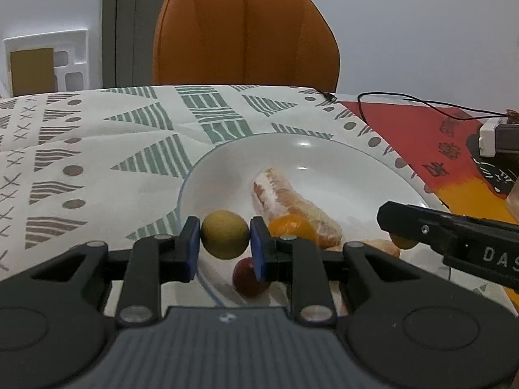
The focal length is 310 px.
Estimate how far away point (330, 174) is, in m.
0.269
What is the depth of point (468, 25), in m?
0.583
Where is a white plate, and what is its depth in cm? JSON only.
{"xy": [312, 156], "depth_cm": 27.3}
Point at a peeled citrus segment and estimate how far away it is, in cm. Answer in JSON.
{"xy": [283, 193], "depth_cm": 23.3}
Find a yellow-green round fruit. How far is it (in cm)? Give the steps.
Location: (225, 235)
Edges: (225, 209), (225, 260)
Apparent span = 260 - 209 = 51 px
Physical span: about 2.4 cm
Distance = focal length * physical span / apparent span = 310 * 2.4 / 51 = 14.6 cm
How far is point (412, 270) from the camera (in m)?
0.071
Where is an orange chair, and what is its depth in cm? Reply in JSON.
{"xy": [245, 32], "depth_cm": 68.4}
